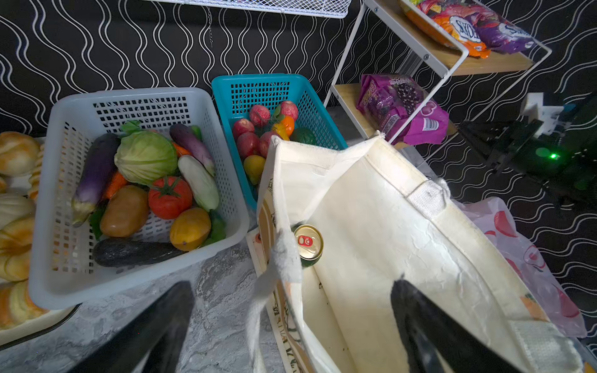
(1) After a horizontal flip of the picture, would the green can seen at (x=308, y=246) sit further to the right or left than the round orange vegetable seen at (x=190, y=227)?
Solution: left
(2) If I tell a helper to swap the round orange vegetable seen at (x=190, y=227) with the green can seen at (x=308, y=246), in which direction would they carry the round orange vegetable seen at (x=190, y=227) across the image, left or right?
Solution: right
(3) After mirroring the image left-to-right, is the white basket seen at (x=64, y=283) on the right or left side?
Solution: right
